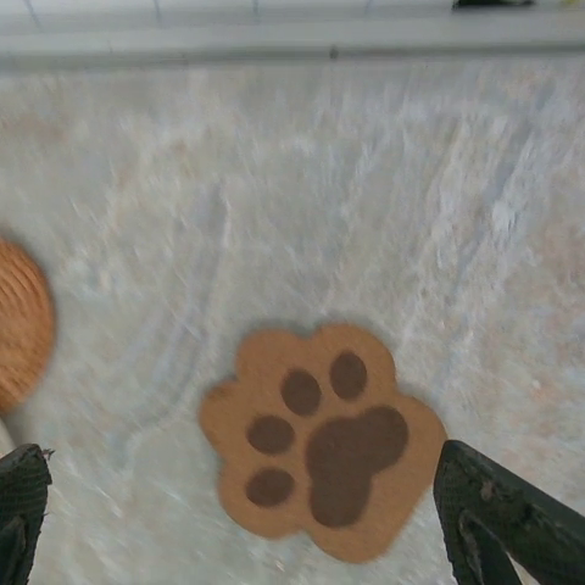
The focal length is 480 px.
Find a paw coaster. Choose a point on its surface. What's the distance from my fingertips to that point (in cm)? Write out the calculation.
Where the fingertips would meet: at (241, 467), depth ≈ 9.5 cm
Paw coaster: at (323, 440), depth ≈ 24.4 cm
Forward = object depth − fingertip depth = 24.4 − 9.5 = 14.9 cm
Right of the fingertips ≈ 4.5 cm
Down from the fingertips ≈ 4.1 cm
Straight-line distance = √(forward² + right² + down²) = √(14.9² + 4.5² + 4.1²) = 16.1 cm
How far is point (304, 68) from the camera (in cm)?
27.1
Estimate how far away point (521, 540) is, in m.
0.067
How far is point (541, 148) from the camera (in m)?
0.262
